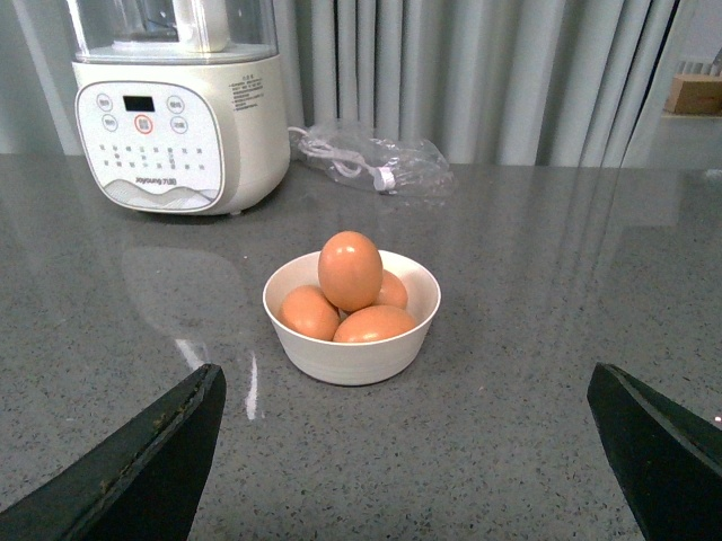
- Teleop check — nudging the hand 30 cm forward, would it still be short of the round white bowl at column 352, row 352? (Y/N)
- N
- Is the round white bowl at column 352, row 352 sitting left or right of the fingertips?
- left
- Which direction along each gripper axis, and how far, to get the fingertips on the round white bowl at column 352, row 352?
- left: 1.4 cm, then down: 10.2 cm, then forward: 13.1 cm
